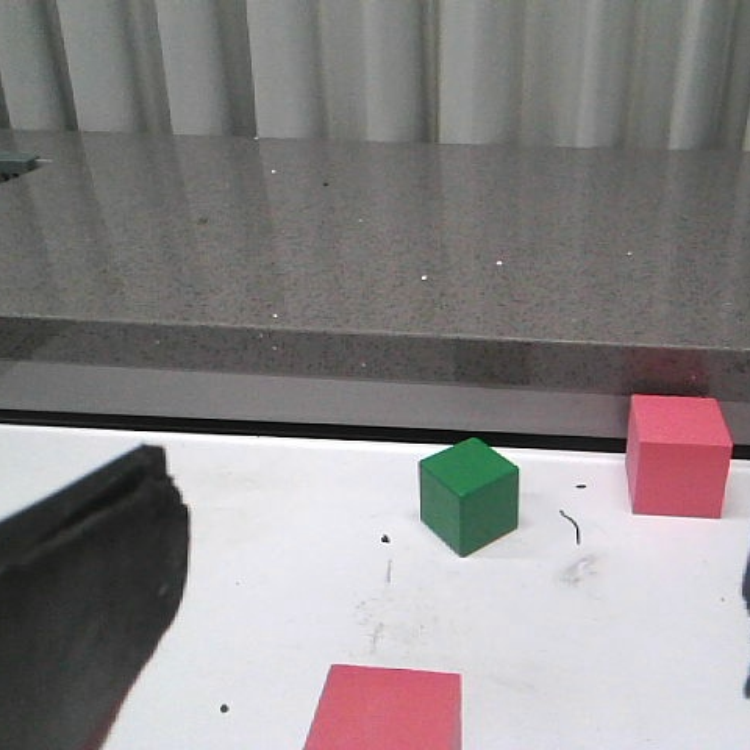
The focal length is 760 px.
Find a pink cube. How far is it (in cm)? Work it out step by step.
Pixel: (677, 433)
Edges: (675, 514), (682, 397)
Size in the image = √((682 - 675)² + (514 - 397)²) = 117 px
Real size ≈ 8.1 cm
Distance = focal length · real size / size in the image = 760 · 8.1 / 117 = 52.6 cm
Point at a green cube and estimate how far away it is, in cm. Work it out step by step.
Pixel: (469, 485)
Edges: (447, 449), (493, 540)
Size in the image = √((493 - 447)² + (540 - 449)²) = 102 px
Real size ≈ 6.5 cm
Distance = focal length · real size / size in the image = 760 · 6.5 / 102 = 48.4 cm
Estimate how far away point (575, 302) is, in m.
0.613
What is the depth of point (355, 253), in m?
0.708
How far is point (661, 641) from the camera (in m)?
0.430
